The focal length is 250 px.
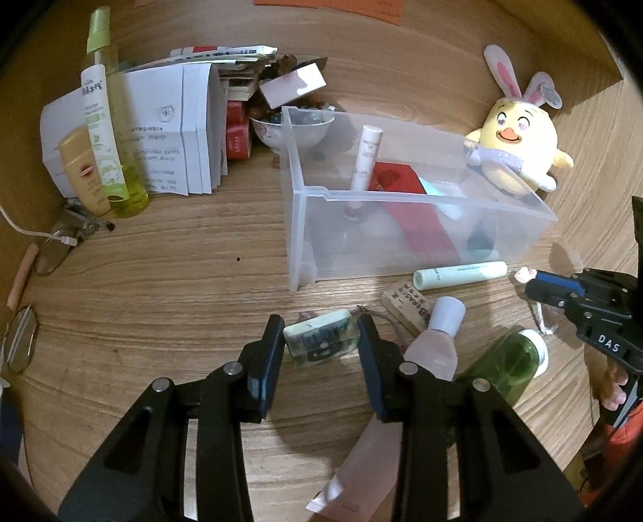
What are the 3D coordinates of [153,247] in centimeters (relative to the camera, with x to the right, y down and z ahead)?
(-14.2, -1.0, 17.4)

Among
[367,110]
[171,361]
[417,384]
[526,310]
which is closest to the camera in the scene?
[417,384]

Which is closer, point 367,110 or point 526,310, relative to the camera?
point 526,310

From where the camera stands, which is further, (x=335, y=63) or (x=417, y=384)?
(x=335, y=63)

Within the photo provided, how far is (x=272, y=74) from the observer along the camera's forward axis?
8.80 inches

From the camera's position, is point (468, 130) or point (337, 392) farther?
point (468, 130)

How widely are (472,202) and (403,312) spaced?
8.4 cm

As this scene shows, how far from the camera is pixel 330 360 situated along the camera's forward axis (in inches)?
5.34

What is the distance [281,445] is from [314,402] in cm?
3.1

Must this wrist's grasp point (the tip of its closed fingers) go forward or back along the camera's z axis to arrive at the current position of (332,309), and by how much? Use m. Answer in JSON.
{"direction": "forward", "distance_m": 0.029}

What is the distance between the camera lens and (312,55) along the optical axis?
0.258 metres

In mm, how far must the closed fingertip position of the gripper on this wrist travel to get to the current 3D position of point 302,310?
28

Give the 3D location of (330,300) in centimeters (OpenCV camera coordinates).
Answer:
(0.6, 2.8, 16.4)

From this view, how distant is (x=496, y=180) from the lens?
0.239 meters

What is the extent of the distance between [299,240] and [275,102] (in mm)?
205

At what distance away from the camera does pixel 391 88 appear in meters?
0.310

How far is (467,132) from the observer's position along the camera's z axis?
1.236ft

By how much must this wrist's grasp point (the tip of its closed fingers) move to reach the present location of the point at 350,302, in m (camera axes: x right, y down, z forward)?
(0.020, -0.005, 0.034)

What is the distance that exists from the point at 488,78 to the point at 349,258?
46.3 cm

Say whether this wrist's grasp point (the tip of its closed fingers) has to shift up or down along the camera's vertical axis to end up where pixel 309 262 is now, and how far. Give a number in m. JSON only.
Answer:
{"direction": "up", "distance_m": 0.033}

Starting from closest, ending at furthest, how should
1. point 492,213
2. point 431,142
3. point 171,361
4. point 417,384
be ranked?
point 417,384 < point 171,361 < point 492,213 < point 431,142

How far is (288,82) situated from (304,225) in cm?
21.5

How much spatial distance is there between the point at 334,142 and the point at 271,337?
222 millimetres

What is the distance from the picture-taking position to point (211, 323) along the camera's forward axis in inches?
5.55

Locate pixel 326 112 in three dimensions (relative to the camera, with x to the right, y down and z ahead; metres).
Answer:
(0.005, -0.149, 0.219)

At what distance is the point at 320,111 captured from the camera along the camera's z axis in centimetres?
21.8

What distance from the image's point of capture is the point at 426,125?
363 mm
